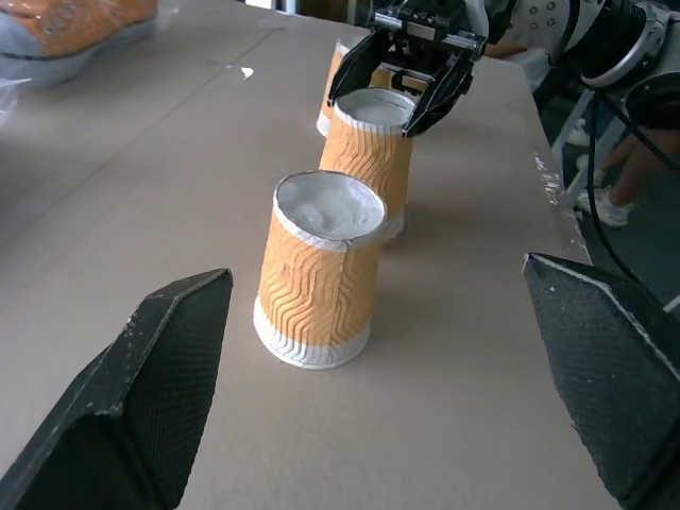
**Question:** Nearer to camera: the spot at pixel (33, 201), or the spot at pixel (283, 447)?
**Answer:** the spot at pixel (283, 447)

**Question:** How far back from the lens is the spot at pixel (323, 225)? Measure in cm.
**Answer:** around 19.1 cm

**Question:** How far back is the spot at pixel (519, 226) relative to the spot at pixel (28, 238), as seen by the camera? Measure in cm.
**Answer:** around 7.9 cm

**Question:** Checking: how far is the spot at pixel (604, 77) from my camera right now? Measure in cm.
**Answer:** around 33.5 cm

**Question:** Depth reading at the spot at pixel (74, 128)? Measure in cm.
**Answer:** around 36.3 cm

